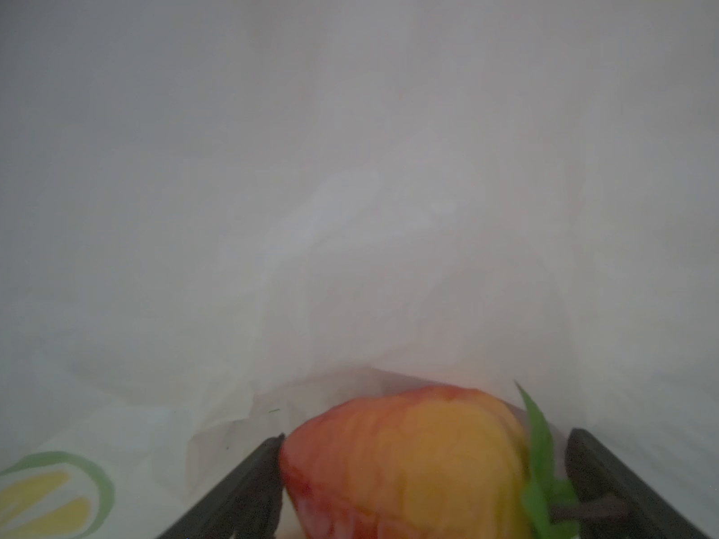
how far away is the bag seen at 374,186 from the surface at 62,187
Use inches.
Looks like 7.5 inches.
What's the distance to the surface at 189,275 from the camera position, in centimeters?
The camera is 16.3 centimeters from the surface at 189,275.
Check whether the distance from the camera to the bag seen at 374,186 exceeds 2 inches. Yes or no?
Yes
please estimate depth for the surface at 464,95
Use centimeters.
The surface at 464,95 sits about 11.6 centimeters away.
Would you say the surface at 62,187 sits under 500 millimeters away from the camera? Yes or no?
Yes
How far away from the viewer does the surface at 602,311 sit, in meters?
The depth is 0.091 meters.
